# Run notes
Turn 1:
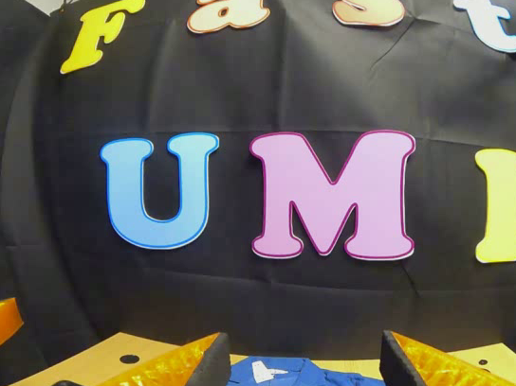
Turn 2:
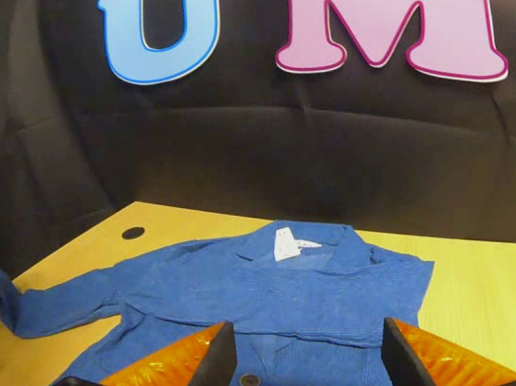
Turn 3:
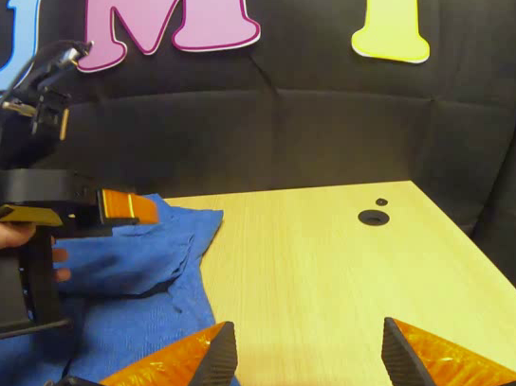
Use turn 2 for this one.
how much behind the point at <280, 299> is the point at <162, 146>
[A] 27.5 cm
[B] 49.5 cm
A
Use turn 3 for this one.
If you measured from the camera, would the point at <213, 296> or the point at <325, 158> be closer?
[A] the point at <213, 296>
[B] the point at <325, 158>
A
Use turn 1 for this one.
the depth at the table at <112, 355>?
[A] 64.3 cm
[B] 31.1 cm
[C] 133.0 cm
A
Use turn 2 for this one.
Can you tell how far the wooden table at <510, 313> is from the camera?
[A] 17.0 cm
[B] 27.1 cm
B
